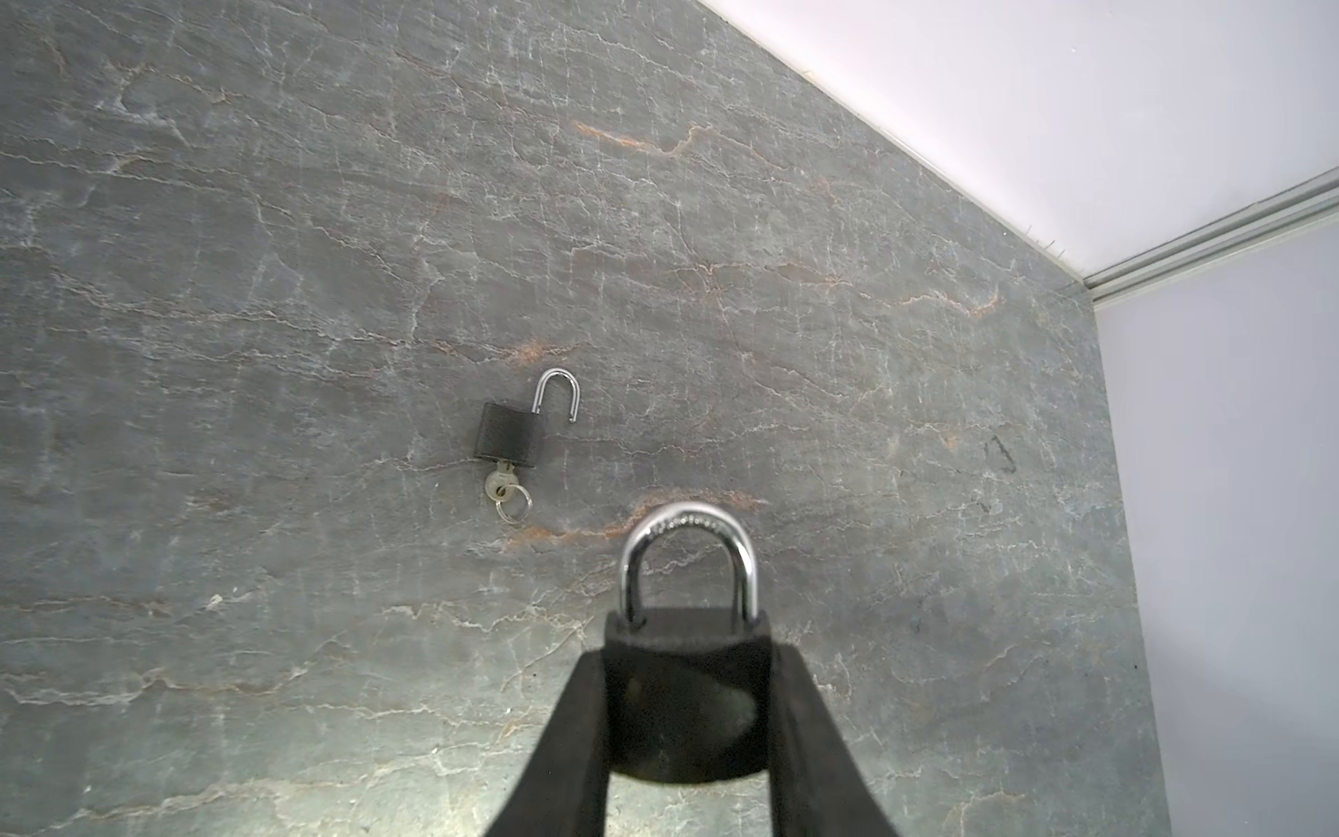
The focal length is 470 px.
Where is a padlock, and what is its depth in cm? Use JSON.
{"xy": [685, 658], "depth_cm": 8.3}
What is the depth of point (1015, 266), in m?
0.575
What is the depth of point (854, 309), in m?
0.425
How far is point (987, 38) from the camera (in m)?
0.450
